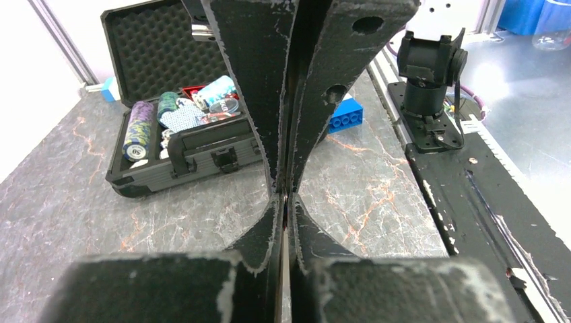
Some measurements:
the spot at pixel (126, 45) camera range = 58.2 cm.
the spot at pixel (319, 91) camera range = 9.7 cm.
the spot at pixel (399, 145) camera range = 46.0 cm.
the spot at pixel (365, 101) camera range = 55.7 cm.
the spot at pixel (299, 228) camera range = 9.7 cm.
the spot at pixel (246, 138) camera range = 40.9 cm.
